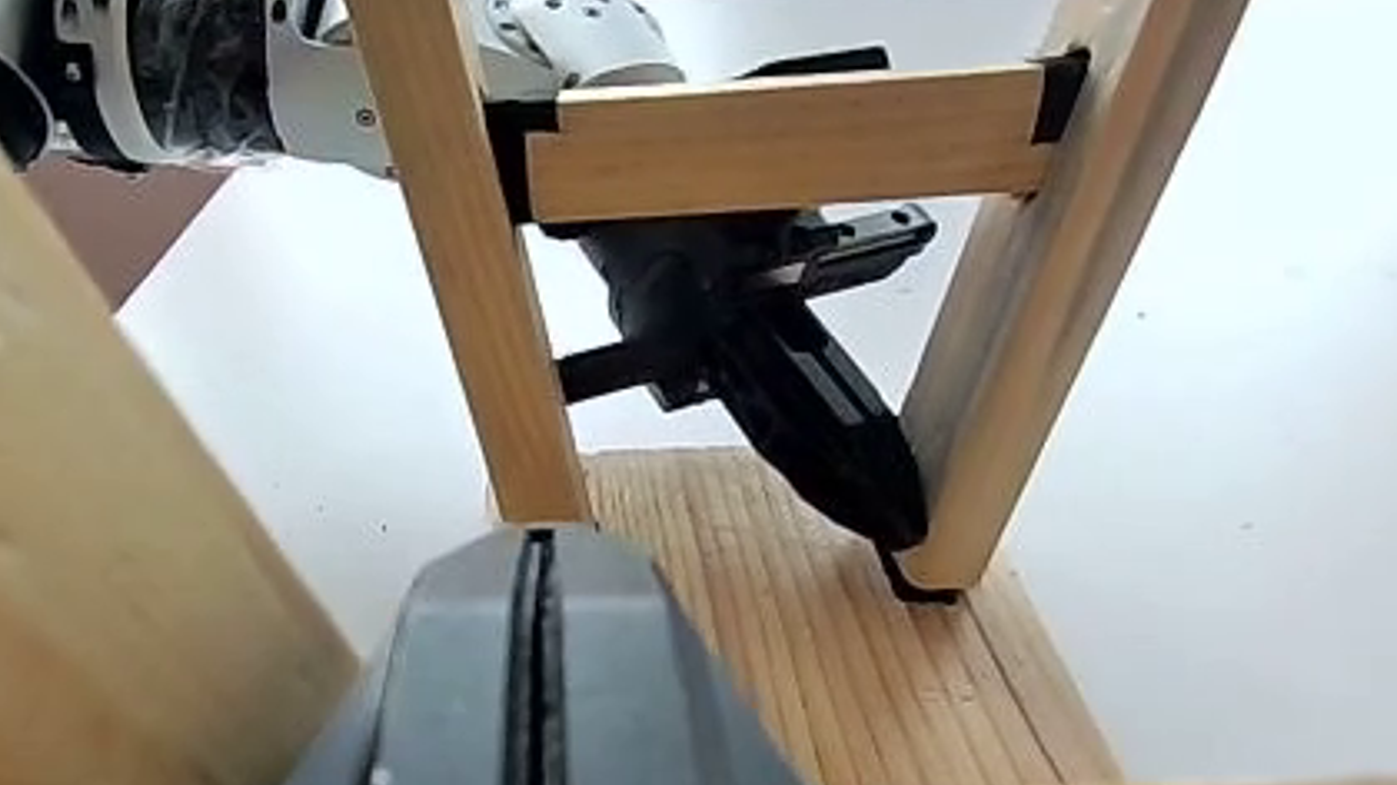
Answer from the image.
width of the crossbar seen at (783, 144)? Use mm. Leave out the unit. 26
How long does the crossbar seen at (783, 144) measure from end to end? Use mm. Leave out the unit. 104
